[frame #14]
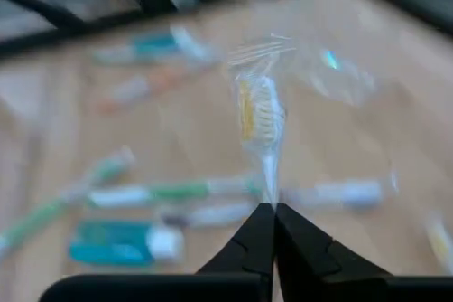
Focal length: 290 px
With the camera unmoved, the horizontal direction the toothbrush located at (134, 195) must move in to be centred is right.
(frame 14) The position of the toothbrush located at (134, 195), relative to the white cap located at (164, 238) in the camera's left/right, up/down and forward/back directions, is 4.4 cm to the left, 2.9 cm up and 5.2 cm forward.
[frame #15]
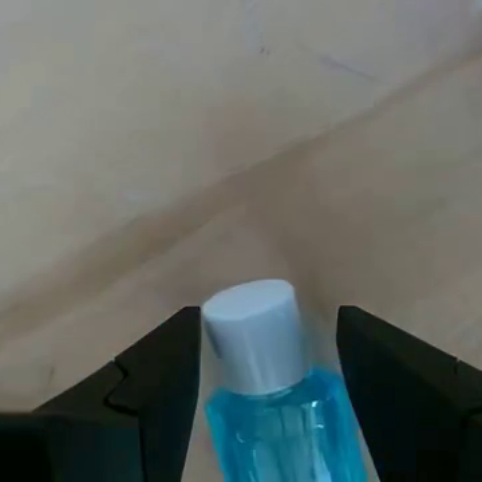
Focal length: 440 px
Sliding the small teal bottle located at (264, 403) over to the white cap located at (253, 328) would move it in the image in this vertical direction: up.
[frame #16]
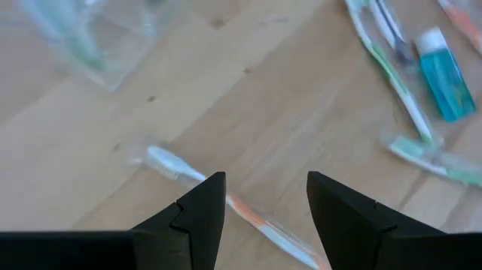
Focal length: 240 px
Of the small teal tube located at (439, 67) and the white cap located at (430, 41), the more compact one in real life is the white cap.
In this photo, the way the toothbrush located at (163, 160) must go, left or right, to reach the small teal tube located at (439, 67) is right.
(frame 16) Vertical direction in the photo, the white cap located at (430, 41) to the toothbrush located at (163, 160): down.
